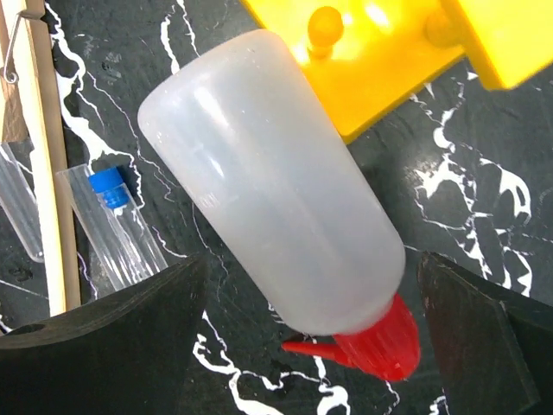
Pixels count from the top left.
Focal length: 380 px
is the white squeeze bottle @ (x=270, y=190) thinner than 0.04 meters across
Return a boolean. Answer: false
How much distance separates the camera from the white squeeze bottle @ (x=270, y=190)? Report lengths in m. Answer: 0.114 meters
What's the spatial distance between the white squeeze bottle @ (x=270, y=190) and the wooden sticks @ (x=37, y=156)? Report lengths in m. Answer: 0.116 meters
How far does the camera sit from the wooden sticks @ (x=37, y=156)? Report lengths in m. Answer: 0.159 meters
